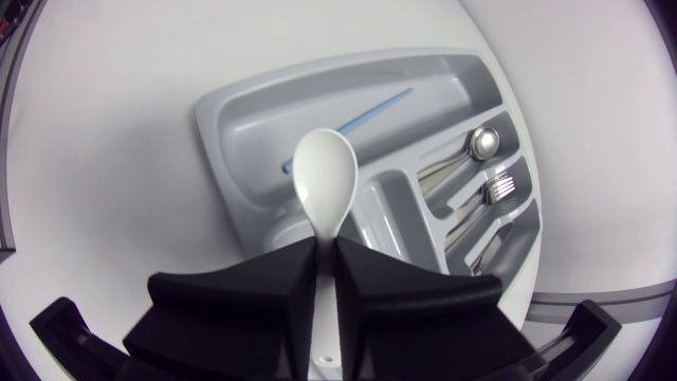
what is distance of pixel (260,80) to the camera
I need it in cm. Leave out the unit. 14.4
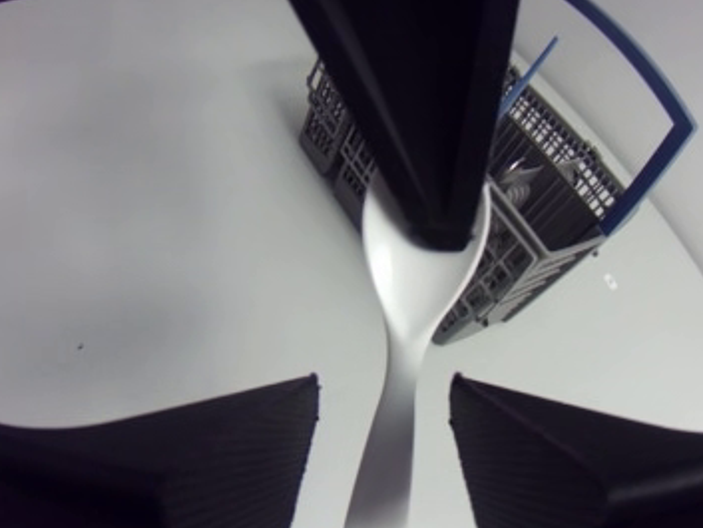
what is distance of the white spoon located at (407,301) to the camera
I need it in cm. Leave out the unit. 12.6
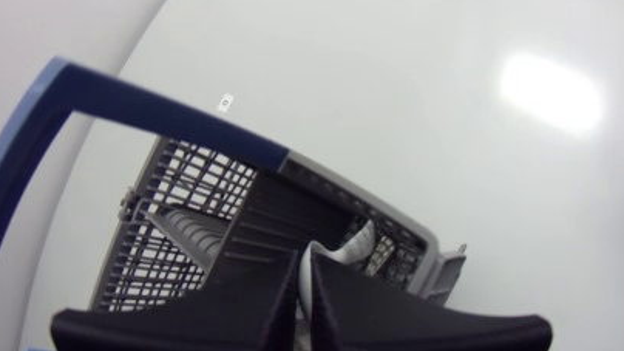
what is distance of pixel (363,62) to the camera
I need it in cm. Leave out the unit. 27.1
